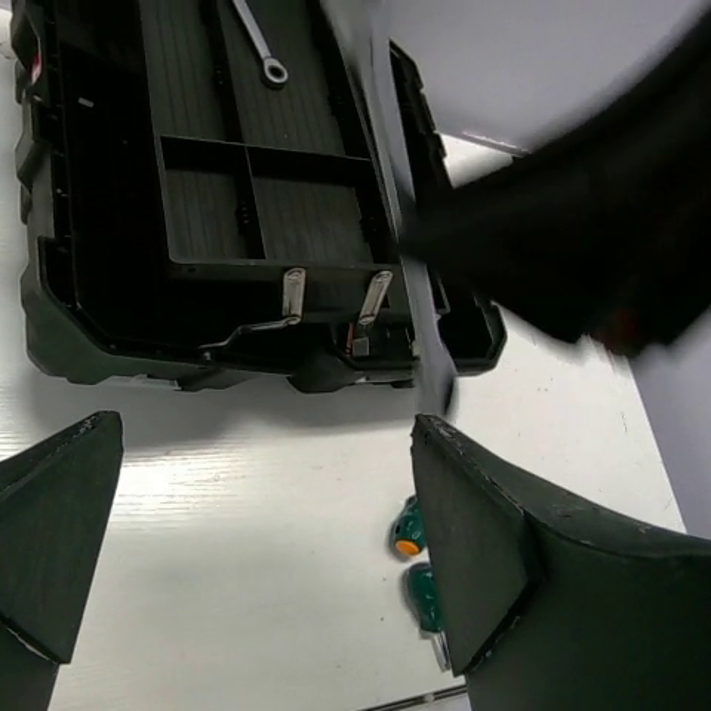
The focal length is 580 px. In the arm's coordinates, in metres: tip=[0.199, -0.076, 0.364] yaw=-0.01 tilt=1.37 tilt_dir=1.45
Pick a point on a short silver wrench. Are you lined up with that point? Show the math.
Short silver wrench: pixel (256, 42)
Going straight down, the gripper lands at: (66, 567)
Error right in the image ≈ 0.046 m
Error up in the image ≈ 0.351 m
Image right, in the arm's axes = (cos(yaw), sin(yaw)) = (cos(-0.01), sin(-0.01)) = (1.000, -0.010)
Image up, in the arm's axes = (-sin(yaw), cos(yaw)) = (0.010, 1.000)
Move = error right × image right + error up × image up = 0.046 × (1.000, -0.010) + 0.351 × (0.010, 1.000) = (0.050, 0.351) m
Goal = tip + move = (0.199, -0.076) + (0.050, 0.351) = (0.249, 0.275) m
Length of the move = √(0.050² + 0.351²) = 0.355 m
Lined up (within 0.02 m)? 0.355 ≥ 0.02, so no
